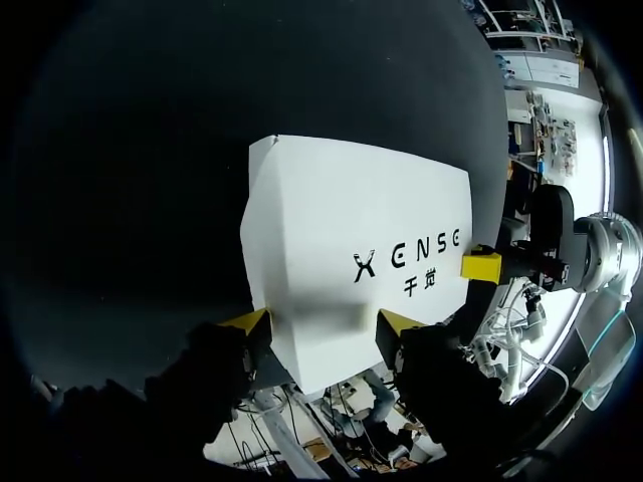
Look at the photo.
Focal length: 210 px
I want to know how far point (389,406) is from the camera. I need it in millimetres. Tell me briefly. 1303 millimetres.
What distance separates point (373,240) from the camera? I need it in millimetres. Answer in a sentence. It's 119 millimetres away.
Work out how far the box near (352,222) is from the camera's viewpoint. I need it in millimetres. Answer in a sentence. It's roughly 109 millimetres from the lens.
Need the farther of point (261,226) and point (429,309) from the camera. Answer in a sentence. That would be point (429,309).
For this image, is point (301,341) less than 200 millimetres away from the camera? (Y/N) Y
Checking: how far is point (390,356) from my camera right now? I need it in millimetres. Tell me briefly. Depth: 86 millimetres.
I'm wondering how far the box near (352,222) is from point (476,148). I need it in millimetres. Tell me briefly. Roughly 313 millimetres in a straight line.
